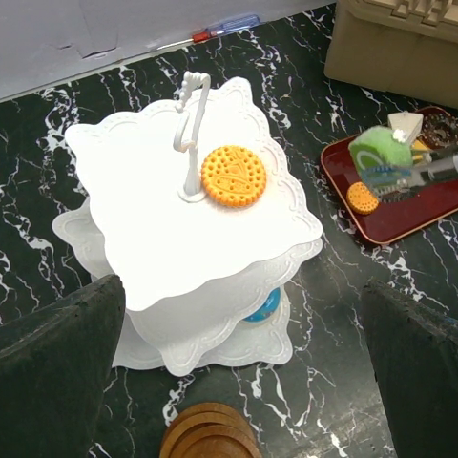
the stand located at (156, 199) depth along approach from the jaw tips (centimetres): 12.3
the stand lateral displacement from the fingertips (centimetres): 6.2 left
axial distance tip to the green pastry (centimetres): 21.8
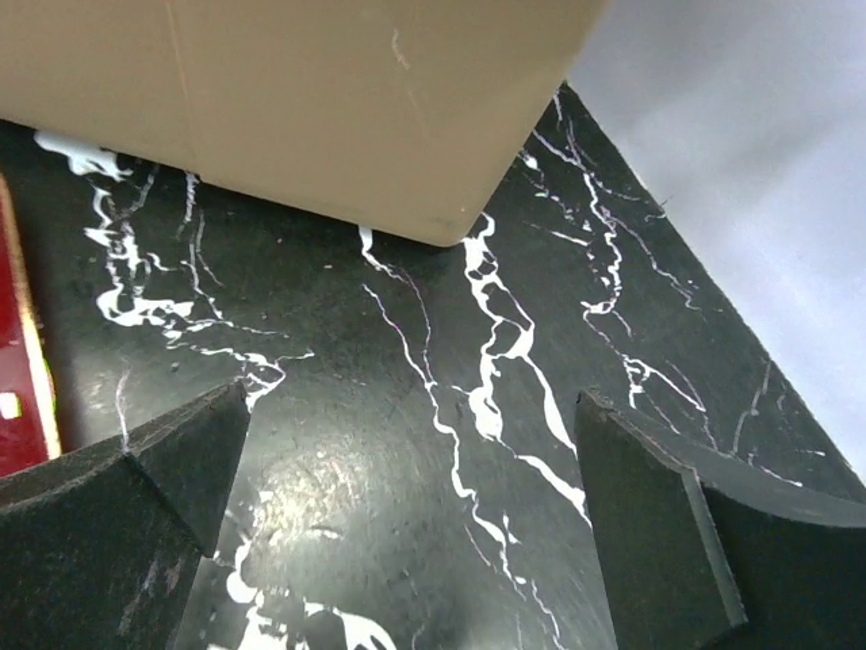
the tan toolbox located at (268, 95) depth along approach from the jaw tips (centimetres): 8.8
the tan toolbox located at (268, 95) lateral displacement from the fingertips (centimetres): 4.3 left
